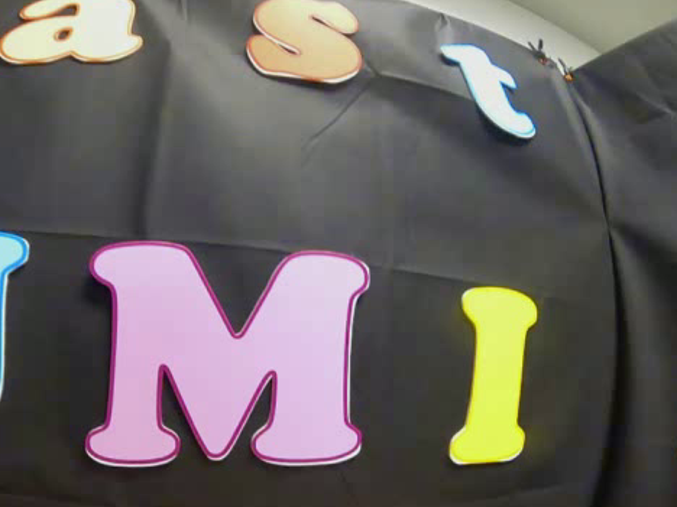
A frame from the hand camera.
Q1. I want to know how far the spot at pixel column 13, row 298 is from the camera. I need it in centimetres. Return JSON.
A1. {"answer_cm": 46.7}

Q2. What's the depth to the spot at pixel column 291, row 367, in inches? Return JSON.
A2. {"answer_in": 22.5}

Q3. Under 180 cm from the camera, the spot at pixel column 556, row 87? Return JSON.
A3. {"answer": true}

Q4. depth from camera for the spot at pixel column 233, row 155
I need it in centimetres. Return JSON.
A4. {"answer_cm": 64.0}

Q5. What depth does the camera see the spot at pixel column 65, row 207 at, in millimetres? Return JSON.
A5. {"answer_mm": 526}

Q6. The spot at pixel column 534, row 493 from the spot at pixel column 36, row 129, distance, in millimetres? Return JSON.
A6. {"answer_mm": 1054}

